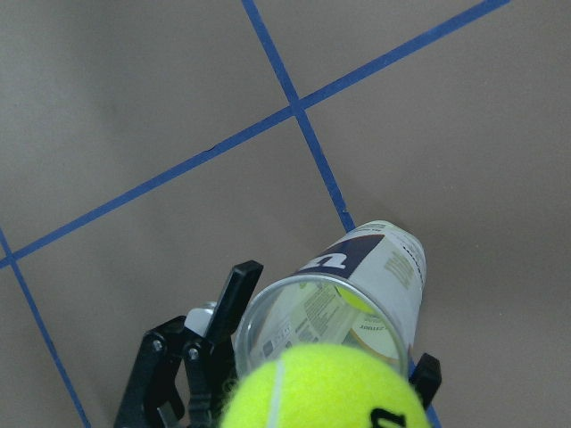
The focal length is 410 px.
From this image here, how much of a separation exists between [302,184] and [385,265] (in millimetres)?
174

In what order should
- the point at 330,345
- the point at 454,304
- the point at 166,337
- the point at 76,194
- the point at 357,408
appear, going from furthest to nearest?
the point at 76,194
the point at 454,304
the point at 166,337
the point at 330,345
the point at 357,408

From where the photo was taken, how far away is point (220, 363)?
0.206 metres

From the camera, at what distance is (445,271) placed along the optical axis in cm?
35.8

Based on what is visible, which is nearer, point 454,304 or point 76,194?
point 454,304

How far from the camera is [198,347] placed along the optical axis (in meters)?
0.196

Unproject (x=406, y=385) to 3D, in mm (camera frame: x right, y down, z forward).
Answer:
(38, 55, 131)

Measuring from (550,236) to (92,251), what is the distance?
455 millimetres

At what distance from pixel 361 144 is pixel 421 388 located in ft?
0.729

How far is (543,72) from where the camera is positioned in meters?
0.315

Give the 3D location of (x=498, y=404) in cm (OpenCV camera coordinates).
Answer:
(18.8, 17.0, 36.2)

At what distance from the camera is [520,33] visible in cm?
31.6

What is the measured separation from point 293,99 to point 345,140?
0.061m

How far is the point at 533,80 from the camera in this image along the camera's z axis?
0.318 m

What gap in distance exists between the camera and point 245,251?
0.412m

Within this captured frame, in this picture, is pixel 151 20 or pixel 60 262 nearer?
pixel 151 20

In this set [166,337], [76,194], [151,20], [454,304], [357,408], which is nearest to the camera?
[357,408]

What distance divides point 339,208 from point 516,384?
216 mm

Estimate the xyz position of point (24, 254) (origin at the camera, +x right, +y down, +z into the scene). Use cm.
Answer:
(-31.7, 5.1, 49.9)

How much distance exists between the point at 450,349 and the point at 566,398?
9.9 centimetres

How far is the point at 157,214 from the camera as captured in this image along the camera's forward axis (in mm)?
435

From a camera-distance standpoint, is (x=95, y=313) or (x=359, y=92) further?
(x=95, y=313)

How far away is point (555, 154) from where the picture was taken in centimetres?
32.1
